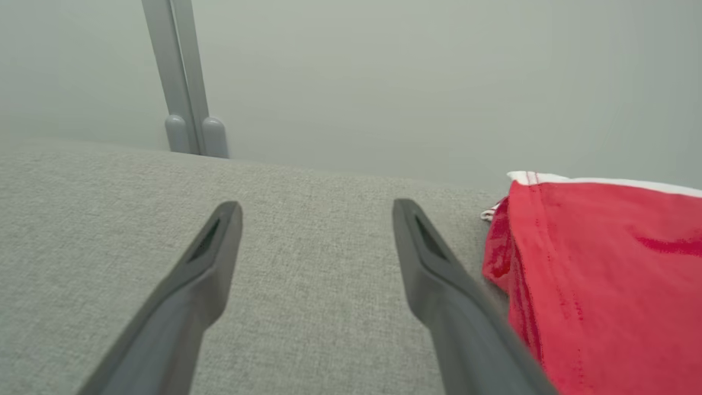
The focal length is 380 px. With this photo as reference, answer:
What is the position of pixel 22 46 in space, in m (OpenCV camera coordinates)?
(-0.558, -0.258, 0.556)

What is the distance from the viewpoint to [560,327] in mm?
150

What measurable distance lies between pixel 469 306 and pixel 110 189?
0.896 ft

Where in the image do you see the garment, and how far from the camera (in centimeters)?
(638, 304), 16.0 centimeters

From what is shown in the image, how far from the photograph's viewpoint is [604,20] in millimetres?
495

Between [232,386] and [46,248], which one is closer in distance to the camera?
[232,386]

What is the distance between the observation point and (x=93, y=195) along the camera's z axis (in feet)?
0.828

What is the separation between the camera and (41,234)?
21.6cm

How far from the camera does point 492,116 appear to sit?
587 millimetres

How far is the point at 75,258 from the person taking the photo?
0.671 ft

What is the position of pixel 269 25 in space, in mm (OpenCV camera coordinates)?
(-116, -248, 522)

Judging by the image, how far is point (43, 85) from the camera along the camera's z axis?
1.967 feet

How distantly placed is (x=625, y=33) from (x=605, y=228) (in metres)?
0.445

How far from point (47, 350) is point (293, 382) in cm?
11.7

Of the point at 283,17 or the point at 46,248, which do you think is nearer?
the point at 46,248

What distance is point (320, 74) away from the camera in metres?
0.562

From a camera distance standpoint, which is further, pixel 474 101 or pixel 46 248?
pixel 474 101

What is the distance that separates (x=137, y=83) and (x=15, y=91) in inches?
10.30
